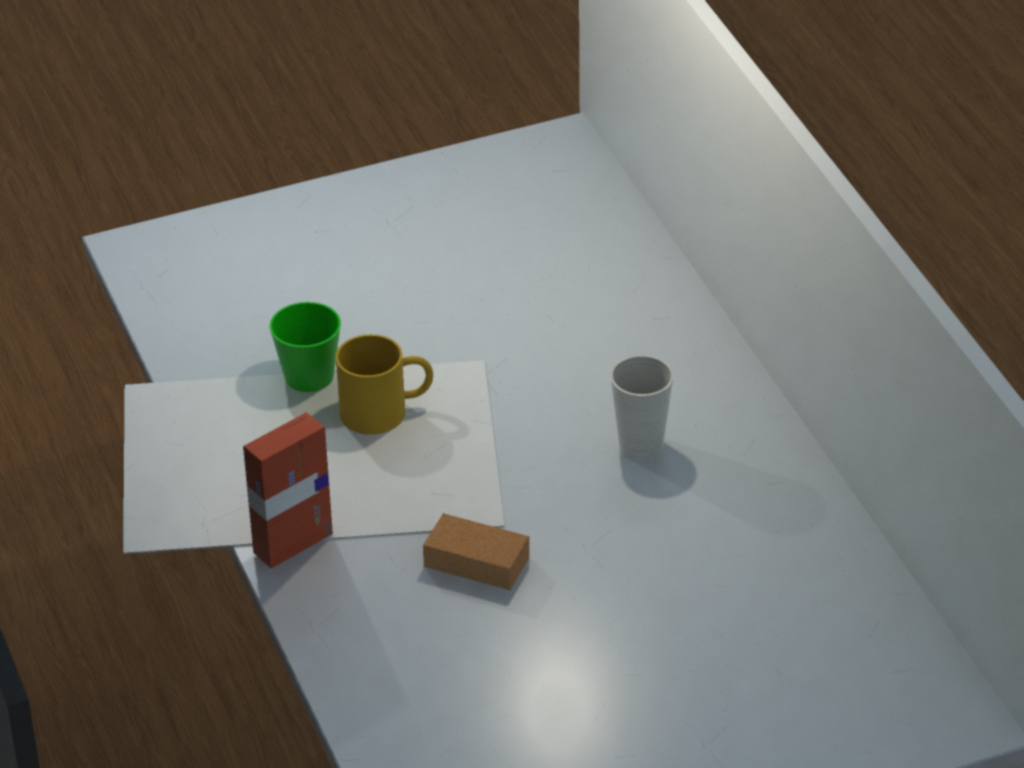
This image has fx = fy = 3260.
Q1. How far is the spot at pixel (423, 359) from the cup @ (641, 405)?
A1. 0.28 m

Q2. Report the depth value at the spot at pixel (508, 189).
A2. 4.31 m

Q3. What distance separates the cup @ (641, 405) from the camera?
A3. 3.83 m

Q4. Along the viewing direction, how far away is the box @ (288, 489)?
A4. 3.71 m

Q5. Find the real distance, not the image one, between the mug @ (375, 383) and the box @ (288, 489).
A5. 0.23 m

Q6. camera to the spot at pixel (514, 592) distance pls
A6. 3.73 m

